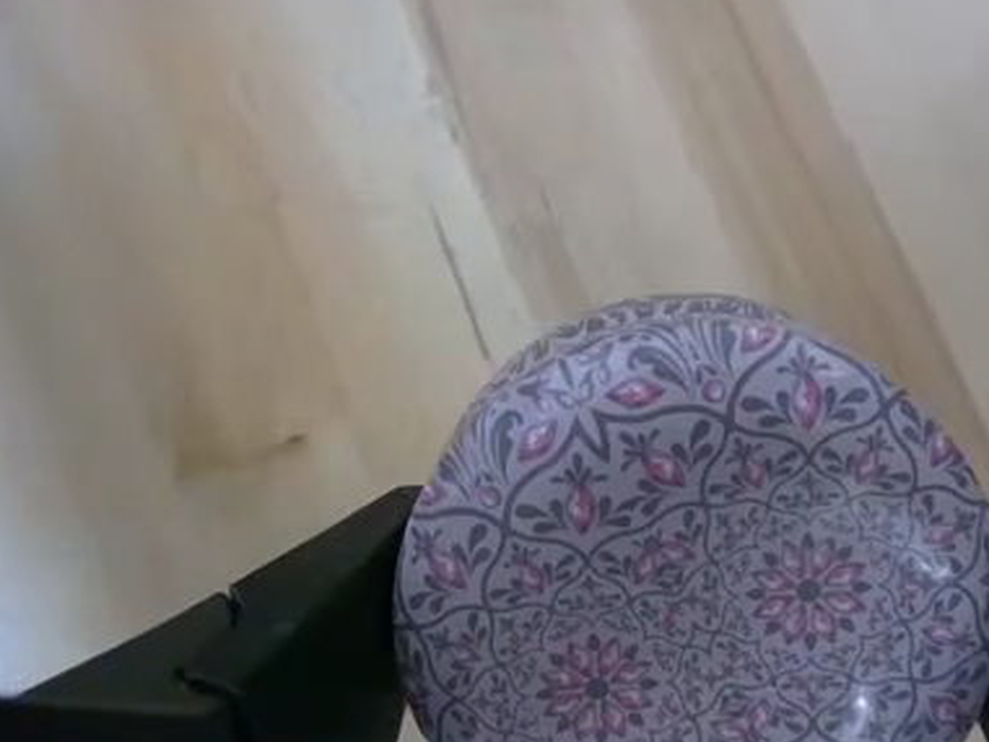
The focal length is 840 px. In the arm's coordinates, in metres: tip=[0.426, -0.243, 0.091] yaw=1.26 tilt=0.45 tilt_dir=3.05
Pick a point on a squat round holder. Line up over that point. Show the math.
Squat round holder: at (699, 561)
Where the gripper would land: (684, 526)
Gap right in the picture ~ 0.003 m
Gap up in the picture ~ -0.001 m
Picture right, in the arm's axes = (cos(yaw), sin(yaw)) = (cos(1.26), sin(1.26)) = (0.306, 0.952)
Picture up, in the arm's axes = (-sin(yaw), cos(yaw)) = (-0.952, 0.306)
Move = gap right * picture right + gap up * picture up = 0.003 * (0.306, 0.952) + (-0.001) * (-0.952, 0.306) = (0.002, 0.003) m
New position = tip + move = (0.426, -0.243) + (0.002, 0.003) = (0.428, -0.240) m
Length of the move = sqrt(0.002**2 + 0.003**2) = 0.004 m
Already lined up (within 0.02 m)? 0.004 < 0.02, so yes
